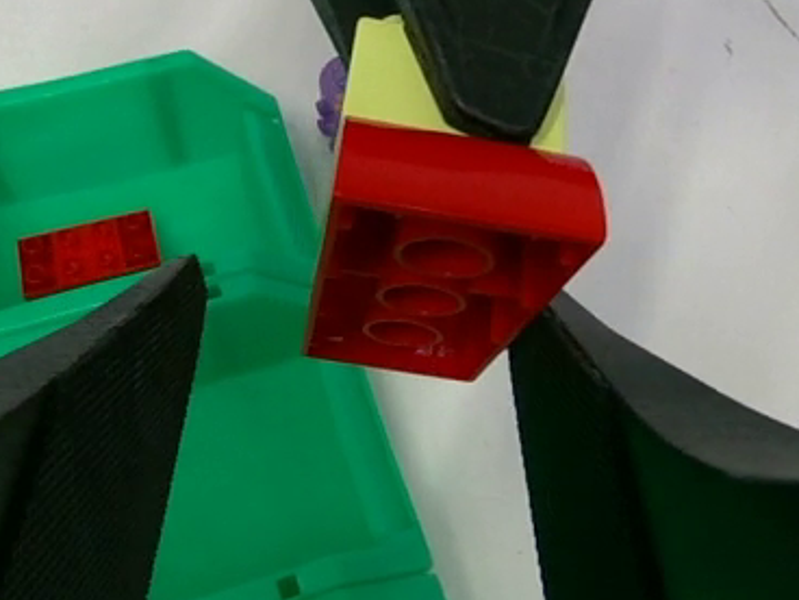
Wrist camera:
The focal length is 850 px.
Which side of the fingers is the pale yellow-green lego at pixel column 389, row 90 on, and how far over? Around 0.7 centimetres to the right.
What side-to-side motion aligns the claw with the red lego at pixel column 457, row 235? About 1.5 centimetres to the right.
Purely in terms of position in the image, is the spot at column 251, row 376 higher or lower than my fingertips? In the image, the spot at column 251, row 376 appears lower than the fingertips.
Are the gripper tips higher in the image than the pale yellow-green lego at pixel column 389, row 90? No.
